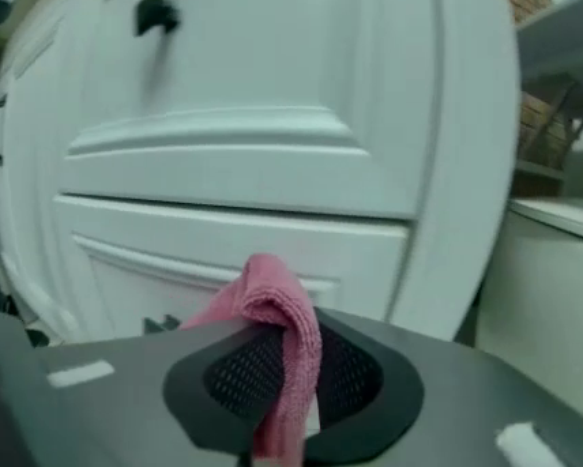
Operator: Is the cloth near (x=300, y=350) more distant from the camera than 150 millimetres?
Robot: no
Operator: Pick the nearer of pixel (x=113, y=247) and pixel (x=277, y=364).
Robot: pixel (x=277, y=364)
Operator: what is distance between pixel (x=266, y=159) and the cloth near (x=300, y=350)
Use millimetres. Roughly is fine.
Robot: 92
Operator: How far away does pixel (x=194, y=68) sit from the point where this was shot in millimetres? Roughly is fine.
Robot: 85
